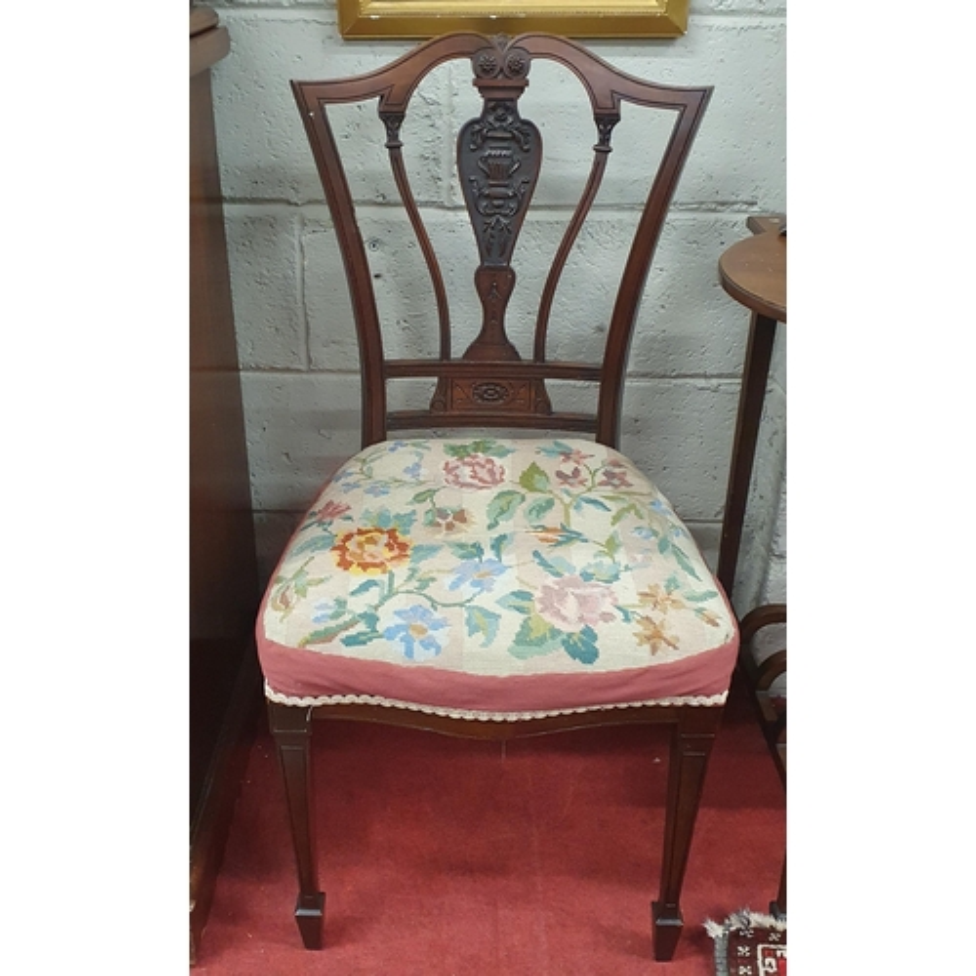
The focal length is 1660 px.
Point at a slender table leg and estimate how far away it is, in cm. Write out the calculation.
Pixel: (744, 444)
Opposite edges: (729, 596), (764, 317)
Size in pixels = √((764 - 729)² + (596 - 317)²) = 281 px
Physical size ≈ 33.7 cm
Distance = focal length × physical size / size in pixels = 1660 × 33.7 / 281 = 199.1 cm
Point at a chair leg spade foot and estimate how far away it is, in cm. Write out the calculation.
Pixel: (666, 930)
Opposite edges: (664, 904), (666, 961)
Size in pixels = √((666 - 664)² + (961 - 904)²) = 57 px
Physical size ≈ 6.0 cm
Distance = focal length × physical size / size in pixels = 1660 × 6.0 / 57 = 174.7 cm
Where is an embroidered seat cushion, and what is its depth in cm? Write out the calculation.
Pixel: (492, 586)
Opposite edges: (274, 582), (723, 594)
Size in pixels = √((723 - 274)² + (594 - 582)²) = 449 px
Physical size ≈ 43.8 cm
Distance = focal length × physical size / size in pixels = 1660 × 43.8 / 449 = 161.9 cm
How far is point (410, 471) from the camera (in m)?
1.800
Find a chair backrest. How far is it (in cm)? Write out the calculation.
Pixel: (496, 229)
Opposite edges: (481, 424), (516, 38)
Size in pixels = √((516 - 481)² + (424 - 38)²) = 388 px
Physical size ≈ 42.5 cm
Distance = focal length × physical size / size in pixels = 1660 × 42.5 / 388 = 181.8 cm
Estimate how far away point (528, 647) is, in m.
1.573
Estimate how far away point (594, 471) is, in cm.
179.9
